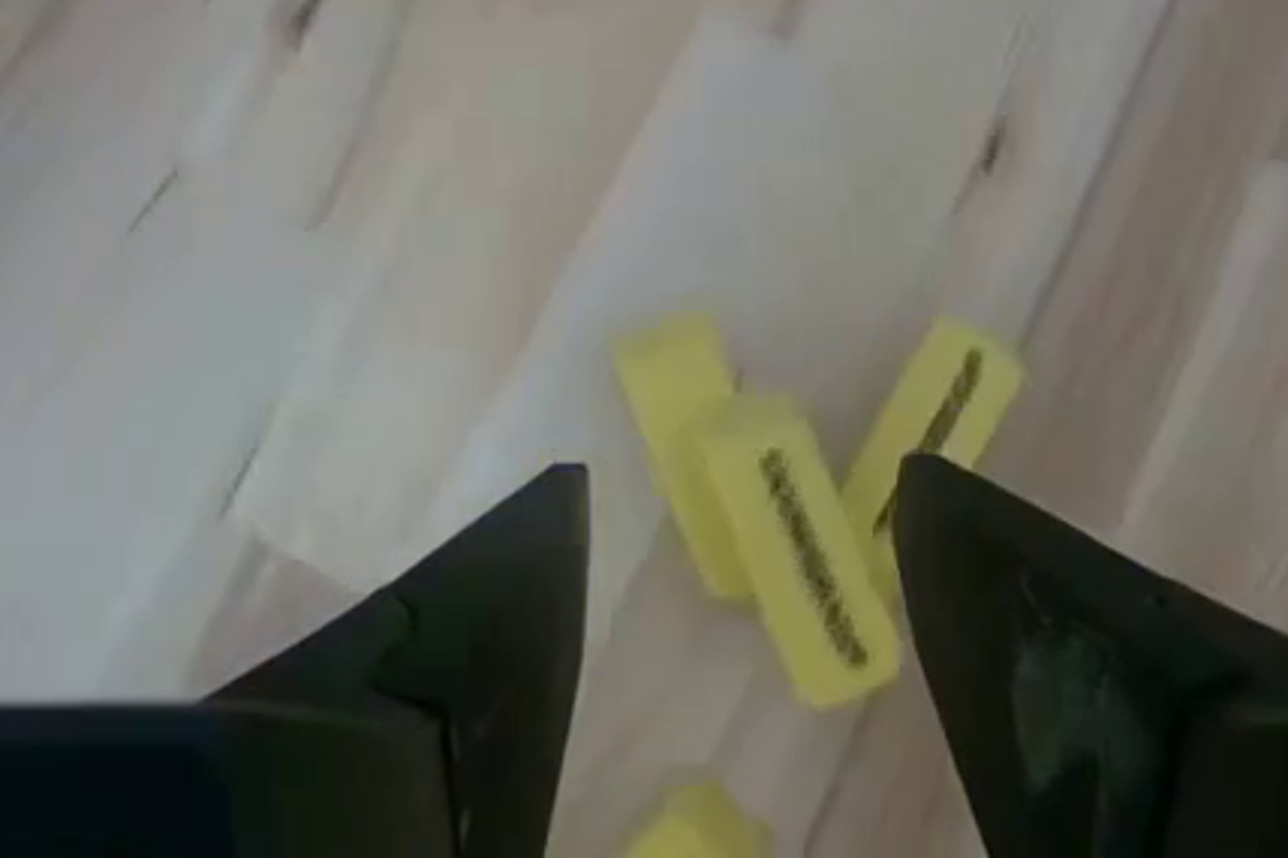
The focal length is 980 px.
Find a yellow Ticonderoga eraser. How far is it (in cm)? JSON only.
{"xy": [823, 612], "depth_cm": 18.2}
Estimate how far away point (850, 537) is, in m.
0.18
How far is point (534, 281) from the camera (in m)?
0.21
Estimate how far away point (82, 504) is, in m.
0.20
